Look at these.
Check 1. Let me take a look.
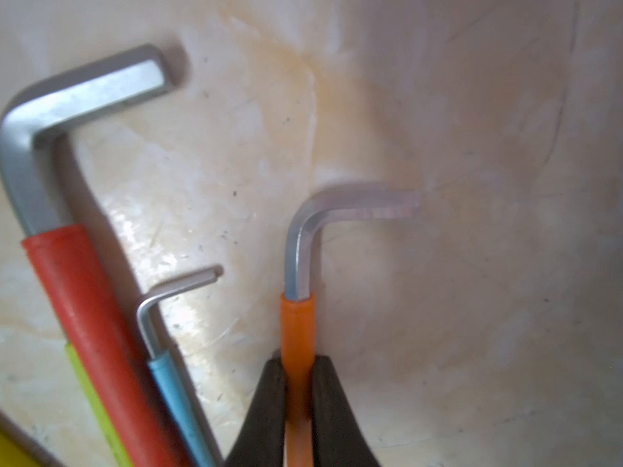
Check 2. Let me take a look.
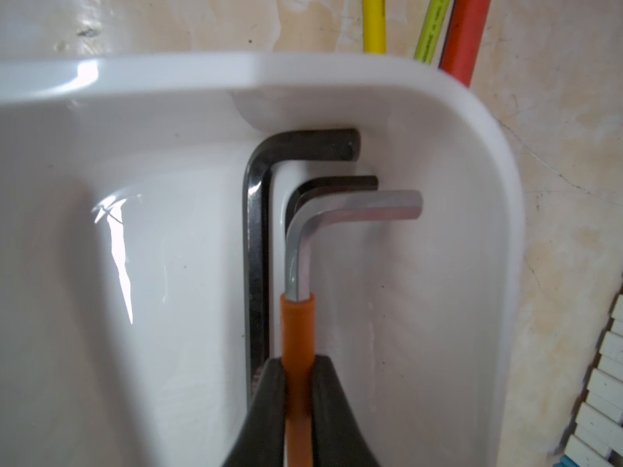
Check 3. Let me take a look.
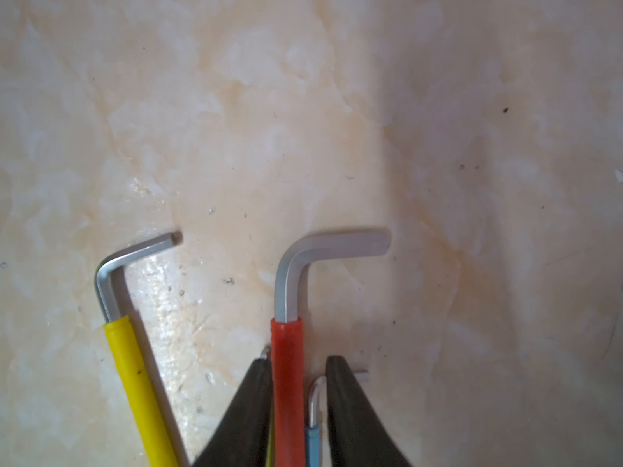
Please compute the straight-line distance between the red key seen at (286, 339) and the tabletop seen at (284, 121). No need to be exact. roughly 9 cm
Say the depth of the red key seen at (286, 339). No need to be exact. roughly 11 cm
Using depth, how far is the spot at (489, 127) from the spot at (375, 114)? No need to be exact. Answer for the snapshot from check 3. roughly 6 cm
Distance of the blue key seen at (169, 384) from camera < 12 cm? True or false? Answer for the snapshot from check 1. true
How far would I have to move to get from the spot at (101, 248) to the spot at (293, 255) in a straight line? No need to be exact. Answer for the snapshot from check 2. roughly 8 cm
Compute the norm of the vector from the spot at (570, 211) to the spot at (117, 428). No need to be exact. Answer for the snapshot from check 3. roughly 23 cm
